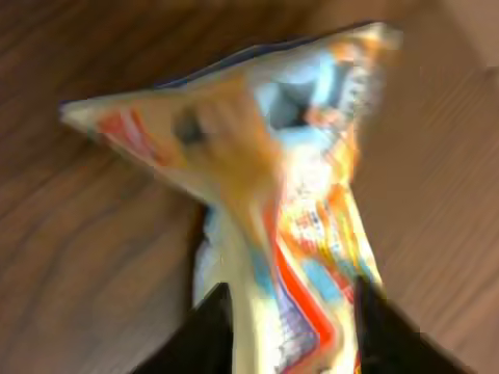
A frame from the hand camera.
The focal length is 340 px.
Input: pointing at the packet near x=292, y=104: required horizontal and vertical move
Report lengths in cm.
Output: right 0 centimeters, up 4 centimeters
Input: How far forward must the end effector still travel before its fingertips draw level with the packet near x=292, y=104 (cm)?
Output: 11 centimeters
